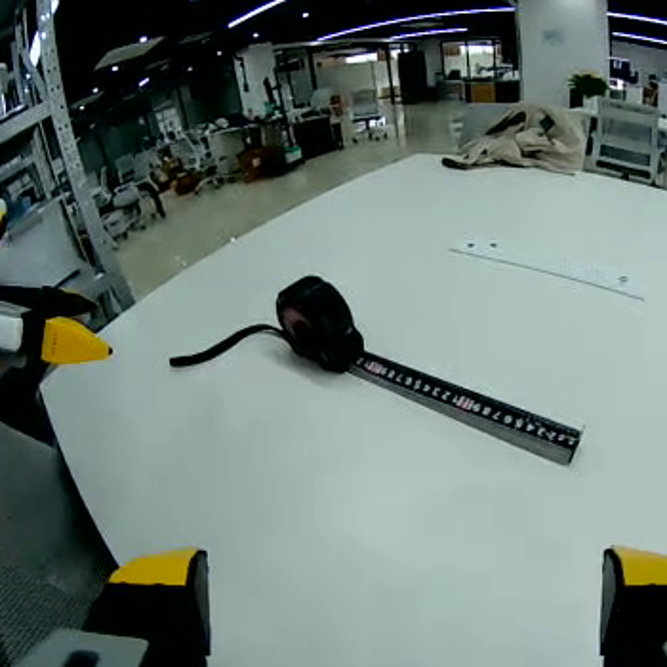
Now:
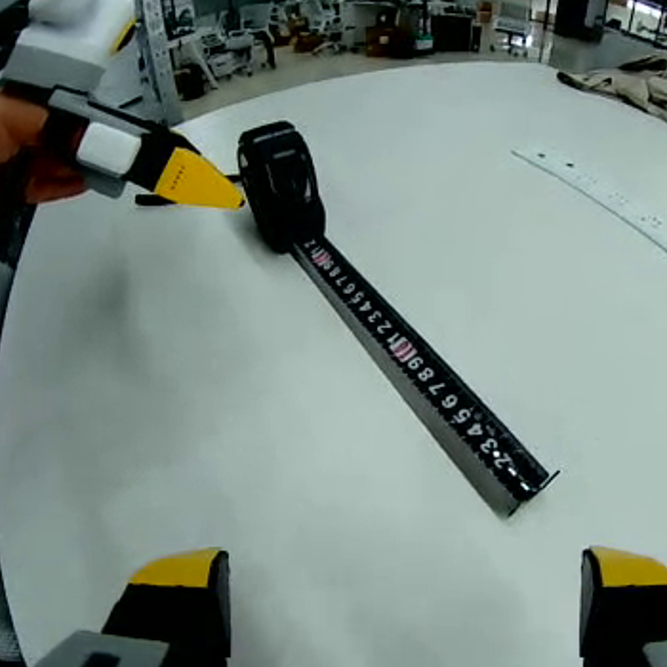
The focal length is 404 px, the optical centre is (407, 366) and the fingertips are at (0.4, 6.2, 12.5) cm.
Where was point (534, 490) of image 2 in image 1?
[576, 442]
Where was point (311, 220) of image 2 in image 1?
[355, 344]
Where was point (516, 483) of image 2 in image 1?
[566, 442]
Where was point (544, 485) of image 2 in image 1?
[580, 437]
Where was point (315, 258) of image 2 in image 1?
[370, 369]
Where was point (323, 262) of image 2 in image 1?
[378, 370]
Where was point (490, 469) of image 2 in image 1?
[549, 442]
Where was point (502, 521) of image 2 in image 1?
[564, 466]
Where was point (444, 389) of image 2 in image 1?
[501, 414]
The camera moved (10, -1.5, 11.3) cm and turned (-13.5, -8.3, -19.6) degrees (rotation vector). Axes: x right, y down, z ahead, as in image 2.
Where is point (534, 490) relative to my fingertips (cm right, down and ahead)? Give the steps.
Match in image 1: (576, 442)
Lens distortion: too large to triangulate
Estimated depth ≈ 16.9 cm
Right of the camera ≈ 5.7 cm
Down from the camera ≈ 5.6 cm
From the fingertips = (right, down, depth) - fingertips = (5.7, 5.6, 16.9) - (0.4, 6.2, 12.5) = (5.3, -0.6, 4.4) cm
Between the fingers? no
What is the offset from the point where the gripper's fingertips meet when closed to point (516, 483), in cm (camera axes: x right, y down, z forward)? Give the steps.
Match in image 1: (566, 442)
Lens distortion: too large to triangulate
Estimated depth ≈ 17.1 cm
Right of the camera ≈ 4.9 cm
Down from the camera ≈ 5.2 cm
From the fingertips = (right, down, depth) - fingertips = (4.9, 5.2, 17.1) - (0.4, 6.2, 12.5) = (4.5, -1.0, 4.6) cm
Between the fingers? no
